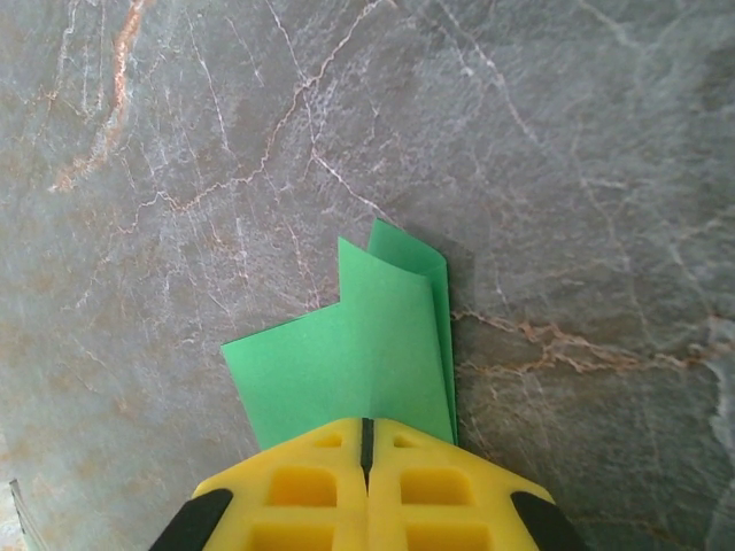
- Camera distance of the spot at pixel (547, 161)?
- 6.0 cm.
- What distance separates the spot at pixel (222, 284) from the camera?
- 12.1 cm.
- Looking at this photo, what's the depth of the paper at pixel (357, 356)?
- 8.8 cm.
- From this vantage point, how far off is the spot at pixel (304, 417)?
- 10.6 cm.
